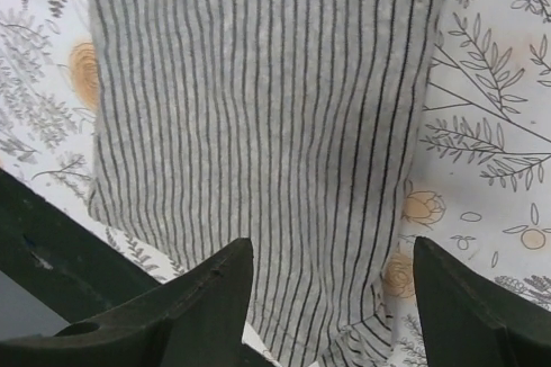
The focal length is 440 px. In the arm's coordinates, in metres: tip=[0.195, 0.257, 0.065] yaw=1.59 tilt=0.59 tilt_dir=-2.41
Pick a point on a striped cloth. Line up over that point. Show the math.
Striped cloth: at (264, 42)
Where the gripper would land: (382, 188)
Error right in the image ~ -0.056 m
Error up in the image ~ 0.058 m
Image right, in the arm's axes = (cos(yaw), sin(yaw)) = (cos(1.59), sin(1.59)) = (-0.019, 1.000)
Image up, in the arm's axes = (-sin(yaw), cos(yaw)) = (-1.000, -0.019)
Move = error right * image right + error up * image up = -0.056 * (-0.019, 1.000) + 0.058 * (-1.000, -0.019) = (-0.057, -0.057) m
Goal = tip + move = (0.195, 0.257) + (-0.057, -0.057) = (0.138, 0.200) m
Distance to move = sqrt((-0.057)**2 + (-0.057)**2) = 0.081 m
Lined up before the move (within 0.02 m)? 0.081 >= 0.02, so no
